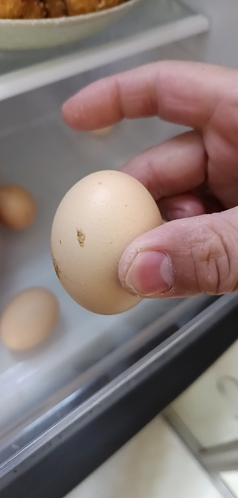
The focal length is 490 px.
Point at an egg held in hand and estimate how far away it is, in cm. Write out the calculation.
Pixel: (100, 238)
Opposite edges: (85, 308), (114, 172)
Apparent size = sqrt((114 - 85)^2 + (308 - 172)^2) = 139 px
Actual size ≈ 5.0 cm
Distance from the camera = focal length * actual size / apparent size = 490 * 5.0 / 139 = 17.6 cm
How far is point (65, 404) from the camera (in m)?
0.22
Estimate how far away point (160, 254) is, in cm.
15.9
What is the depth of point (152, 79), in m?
0.23
